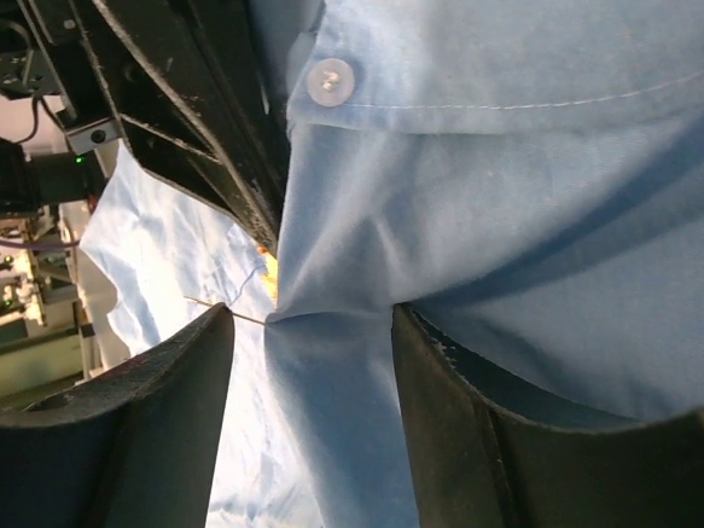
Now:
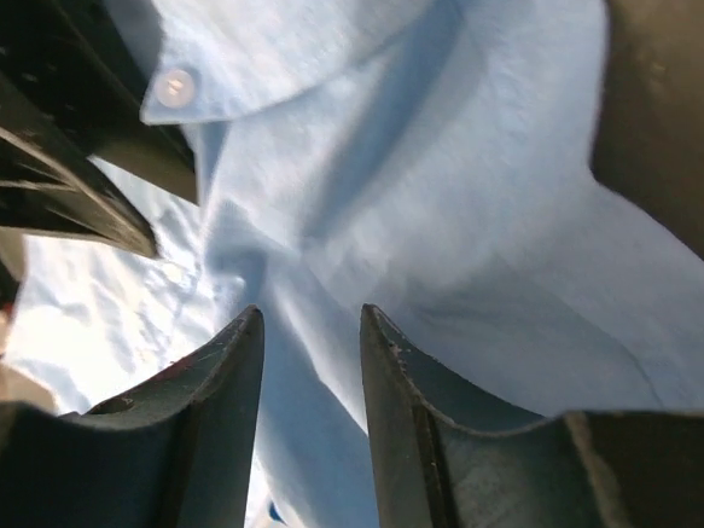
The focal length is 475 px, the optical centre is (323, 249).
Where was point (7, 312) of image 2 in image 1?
[91, 203]
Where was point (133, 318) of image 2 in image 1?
[208, 259]
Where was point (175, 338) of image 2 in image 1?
[242, 298]
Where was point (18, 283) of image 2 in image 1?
[106, 180]
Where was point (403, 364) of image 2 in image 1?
on the gripper
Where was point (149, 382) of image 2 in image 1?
on the gripper
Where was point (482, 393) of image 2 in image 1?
on the gripper
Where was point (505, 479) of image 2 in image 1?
on the gripper
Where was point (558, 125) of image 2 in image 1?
out of view
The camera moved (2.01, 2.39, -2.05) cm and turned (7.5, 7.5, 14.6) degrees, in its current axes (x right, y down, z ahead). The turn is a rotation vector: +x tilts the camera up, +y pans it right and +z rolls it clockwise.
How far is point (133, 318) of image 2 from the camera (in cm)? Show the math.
In image 1: (208, 259)
Lens distortion: small
Corrected for the turn = (208, 259) rotated by (-7.5, -7.5, -14.6) degrees = (153, 362)
Shift in y = 362 - 318 = 44 px
Pixels from centre = 362 - 249 = 113 px
Depth = (focal length · move down - pixels from centre · move ahead) / shift = (475 · 2.39 - 113 · (-2.05)) / 44 = (1135.25 - (-231.65)) / 44 = 1366.9 / 44 = 31.1 cm
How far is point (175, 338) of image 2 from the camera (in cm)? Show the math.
In image 1: (242, 298)
Lens distortion: small
Corrected for the turn = (242, 298) rotated by (-7.5, -7.5, -14.6) degrees = (198, 392)
Shift in y = 392 - 338 = 54 px
Pixels from centre = 392 - 249 = 143 px
Depth = (focal length · move down - pixels from centre · move ahead) / shift = (475 · 2.39 - 143 · (-2.05)) / 54 = (1135.25 - (-293.15)) / 54 = 1428.4 / 54 = 26.5 cm
